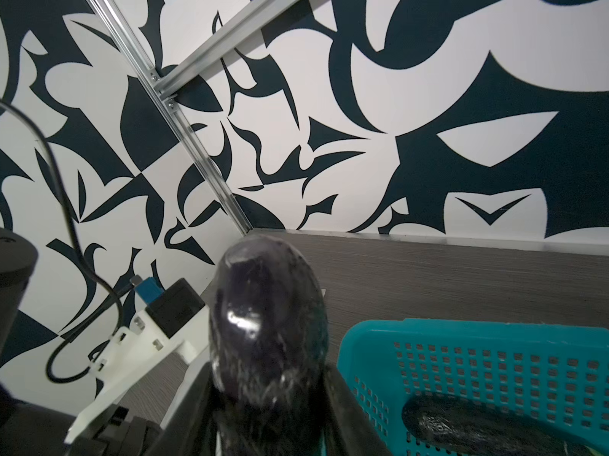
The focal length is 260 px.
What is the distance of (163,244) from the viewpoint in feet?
1.982

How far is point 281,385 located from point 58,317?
0.618m

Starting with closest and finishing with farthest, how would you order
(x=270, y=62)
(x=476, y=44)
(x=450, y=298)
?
1. (x=476, y=44)
2. (x=450, y=298)
3. (x=270, y=62)

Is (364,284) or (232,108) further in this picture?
(232,108)

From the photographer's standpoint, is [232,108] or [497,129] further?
[232,108]

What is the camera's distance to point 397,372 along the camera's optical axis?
29.2 cm

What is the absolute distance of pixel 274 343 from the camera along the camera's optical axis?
67 mm

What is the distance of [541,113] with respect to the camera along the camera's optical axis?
324mm

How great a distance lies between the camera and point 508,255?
402 mm

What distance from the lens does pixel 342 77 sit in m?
0.398

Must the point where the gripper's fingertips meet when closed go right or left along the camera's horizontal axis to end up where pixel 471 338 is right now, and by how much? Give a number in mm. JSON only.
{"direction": "right", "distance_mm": 156}

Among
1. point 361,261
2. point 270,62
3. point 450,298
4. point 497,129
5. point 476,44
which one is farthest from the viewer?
point 361,261

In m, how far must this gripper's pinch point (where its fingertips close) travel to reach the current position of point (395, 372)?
0.246

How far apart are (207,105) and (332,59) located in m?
0.309

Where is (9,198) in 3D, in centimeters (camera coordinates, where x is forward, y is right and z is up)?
(39.1, -50.9, 4.8)

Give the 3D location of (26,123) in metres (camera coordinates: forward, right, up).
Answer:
(0.405, -0.493, 0.173)

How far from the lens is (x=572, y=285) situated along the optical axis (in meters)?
0.346

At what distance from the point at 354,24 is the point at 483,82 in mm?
173

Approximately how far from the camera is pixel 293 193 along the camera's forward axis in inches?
24.24

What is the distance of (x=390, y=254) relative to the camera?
19.15 inches

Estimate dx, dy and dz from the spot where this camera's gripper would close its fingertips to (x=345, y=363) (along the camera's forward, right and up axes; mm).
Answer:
(171, 49, -78)

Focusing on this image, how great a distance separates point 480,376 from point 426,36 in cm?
35.2

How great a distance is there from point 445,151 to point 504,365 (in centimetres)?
27.1

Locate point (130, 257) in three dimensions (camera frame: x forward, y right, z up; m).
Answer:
(0.546, -0.398, -0.064)

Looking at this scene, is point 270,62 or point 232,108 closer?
point 270,62

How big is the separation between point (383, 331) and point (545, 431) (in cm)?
14.6

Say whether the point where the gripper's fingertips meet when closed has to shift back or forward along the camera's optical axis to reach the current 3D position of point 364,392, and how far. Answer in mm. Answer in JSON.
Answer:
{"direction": "forward", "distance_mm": 176}
